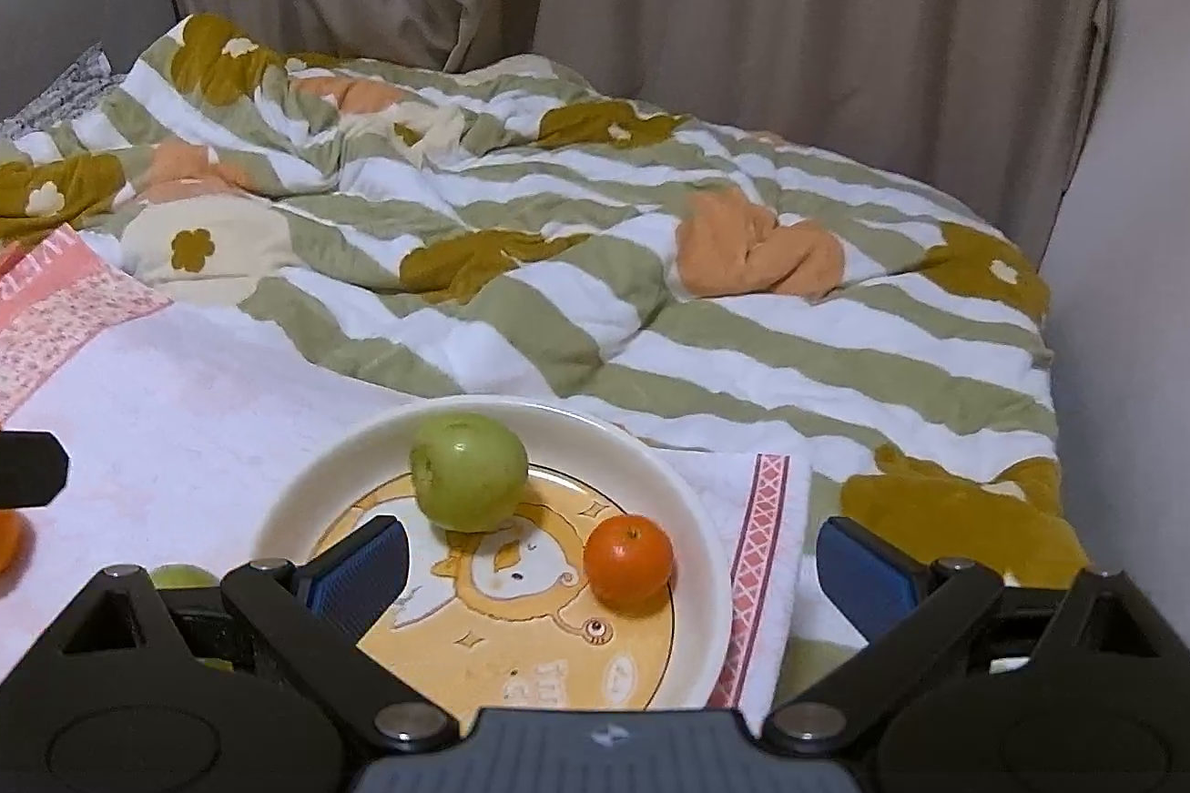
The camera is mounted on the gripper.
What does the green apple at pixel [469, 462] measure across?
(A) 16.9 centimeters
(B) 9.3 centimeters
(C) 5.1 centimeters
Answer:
(C)
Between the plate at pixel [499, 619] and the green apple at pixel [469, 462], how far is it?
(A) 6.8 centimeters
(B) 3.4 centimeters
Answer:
(A)
